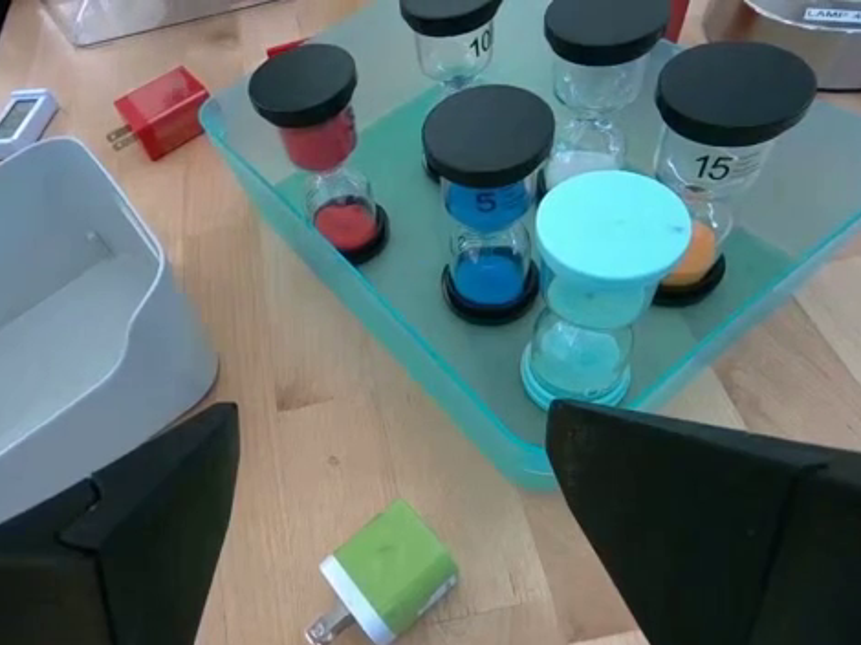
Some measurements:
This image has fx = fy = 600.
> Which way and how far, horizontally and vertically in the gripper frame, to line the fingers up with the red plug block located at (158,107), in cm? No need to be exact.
Go 14 cm to the left and 5 cm up.
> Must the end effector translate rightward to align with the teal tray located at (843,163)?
yes
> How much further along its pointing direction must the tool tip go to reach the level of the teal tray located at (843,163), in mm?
Approximately 142 mm.
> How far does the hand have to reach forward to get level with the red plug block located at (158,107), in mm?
Approximately 322 mm.
